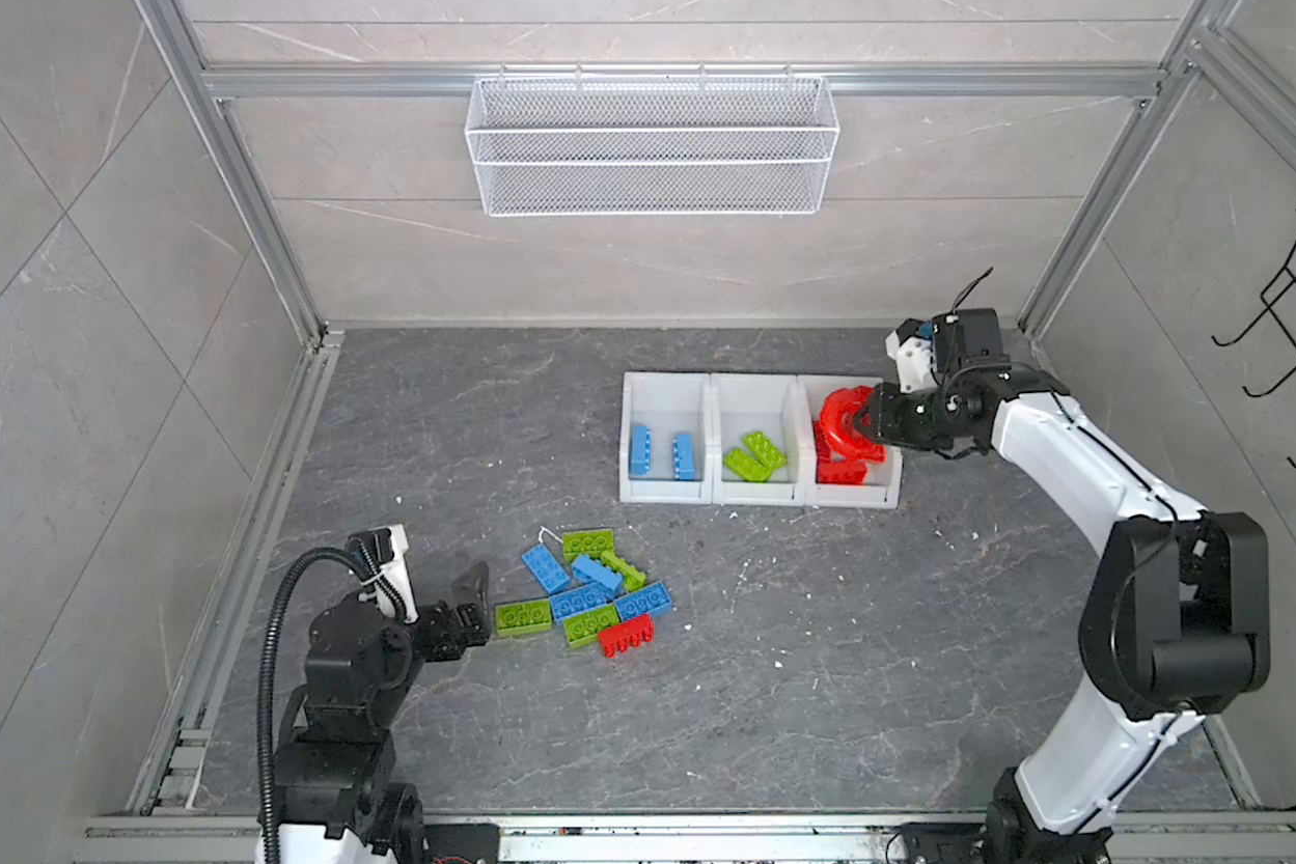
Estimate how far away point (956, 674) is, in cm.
87.8
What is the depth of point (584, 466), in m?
1.061
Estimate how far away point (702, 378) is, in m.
1.058
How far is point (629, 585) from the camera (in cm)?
93.3
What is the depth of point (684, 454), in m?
1.032
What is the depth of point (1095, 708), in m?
0.557
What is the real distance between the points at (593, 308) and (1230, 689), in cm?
96.1
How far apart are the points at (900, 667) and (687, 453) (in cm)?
36.8
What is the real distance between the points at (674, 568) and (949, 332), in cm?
43.8
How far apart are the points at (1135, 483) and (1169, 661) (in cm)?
12.1
